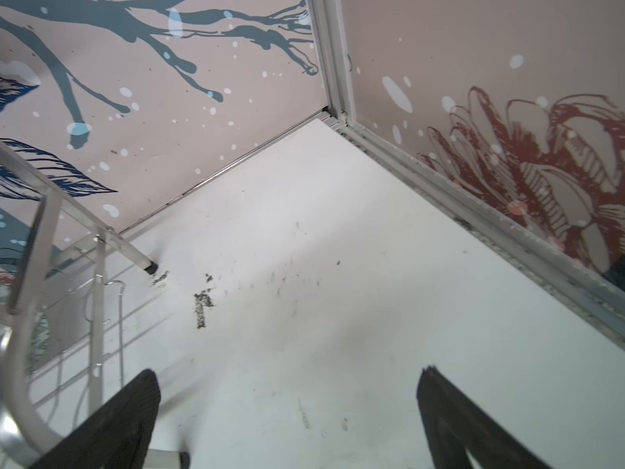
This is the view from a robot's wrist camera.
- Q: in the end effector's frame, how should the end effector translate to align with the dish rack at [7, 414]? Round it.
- 14 centimeters to the left and 5 centimeters down
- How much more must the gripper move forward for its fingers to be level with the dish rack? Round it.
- around 2 centimeters
